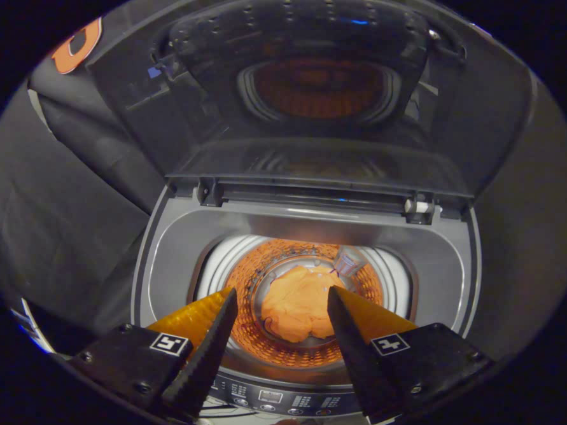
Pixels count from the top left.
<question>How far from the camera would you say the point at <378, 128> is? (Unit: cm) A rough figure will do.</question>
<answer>Around 12 centimeters.</answer>
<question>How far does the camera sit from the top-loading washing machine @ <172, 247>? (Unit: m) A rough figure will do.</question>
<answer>The depth is 0.21 meters.</answer>
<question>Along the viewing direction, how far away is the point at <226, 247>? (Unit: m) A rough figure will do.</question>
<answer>Looks like 0.25 meters.</answer>
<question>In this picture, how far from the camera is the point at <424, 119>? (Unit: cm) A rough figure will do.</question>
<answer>Estimated at 10 centimeters.</answer>
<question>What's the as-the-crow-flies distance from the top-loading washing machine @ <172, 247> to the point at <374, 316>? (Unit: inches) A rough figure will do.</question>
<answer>Somewhere around 9 inches.</answer>
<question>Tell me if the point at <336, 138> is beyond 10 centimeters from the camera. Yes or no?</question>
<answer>yes</answer>
